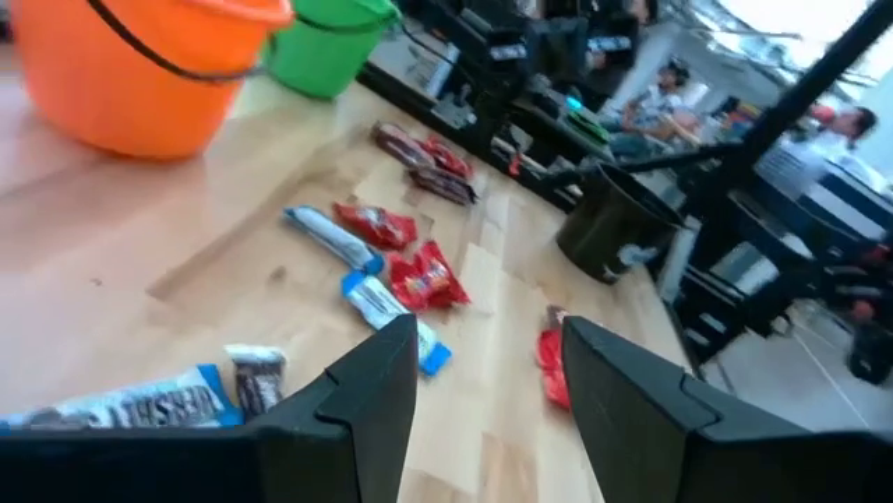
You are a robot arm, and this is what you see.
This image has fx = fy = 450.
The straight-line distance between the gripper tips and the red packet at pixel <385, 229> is thirty centimetres.
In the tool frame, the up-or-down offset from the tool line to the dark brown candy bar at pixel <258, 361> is eight centimetres down.
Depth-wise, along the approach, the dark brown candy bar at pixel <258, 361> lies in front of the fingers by eleven centimetres.
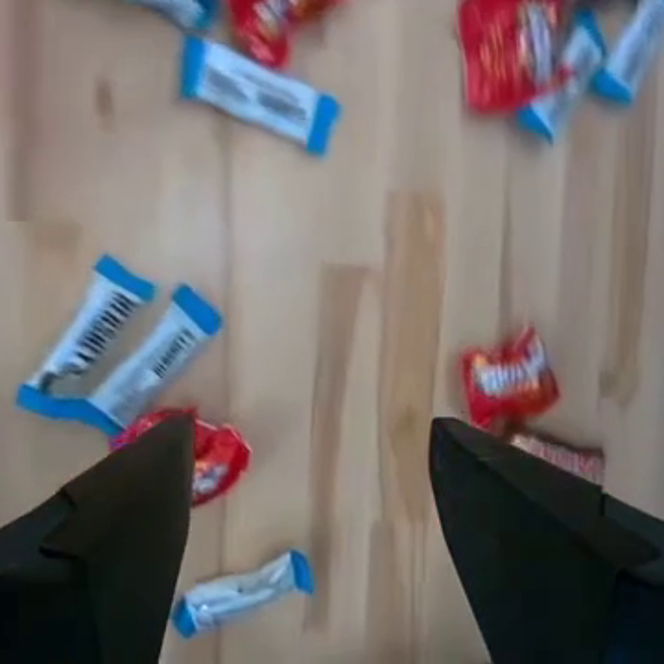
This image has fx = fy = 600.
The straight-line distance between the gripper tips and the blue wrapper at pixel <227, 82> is twenty-seven centimetres.
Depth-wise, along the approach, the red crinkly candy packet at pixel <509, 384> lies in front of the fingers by twenty-five centimetres.
